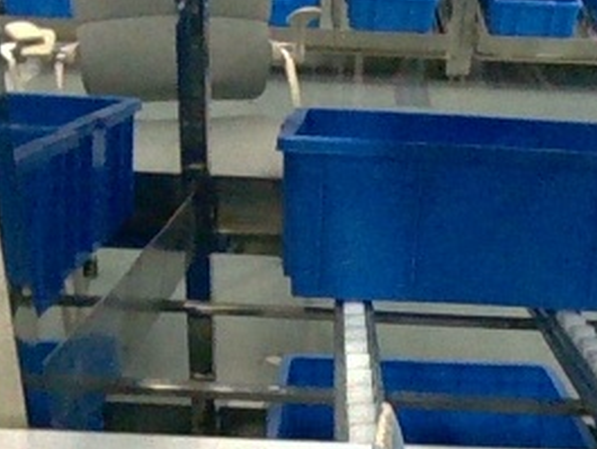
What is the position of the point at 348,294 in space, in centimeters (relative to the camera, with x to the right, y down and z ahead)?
(5.4, 7.5, 95.3)

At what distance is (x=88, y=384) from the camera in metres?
0.708

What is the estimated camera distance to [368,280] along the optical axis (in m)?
0.948

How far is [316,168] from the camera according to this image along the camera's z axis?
91.0cm

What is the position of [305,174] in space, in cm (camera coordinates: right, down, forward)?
(0.8, -4.8, 91.3)

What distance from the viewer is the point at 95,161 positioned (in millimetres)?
1016

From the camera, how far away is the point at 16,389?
1.731 feet

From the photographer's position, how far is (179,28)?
3.703 ft

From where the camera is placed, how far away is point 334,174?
0.910 meters

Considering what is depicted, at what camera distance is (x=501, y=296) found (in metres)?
0.948

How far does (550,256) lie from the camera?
93.2 centimetres
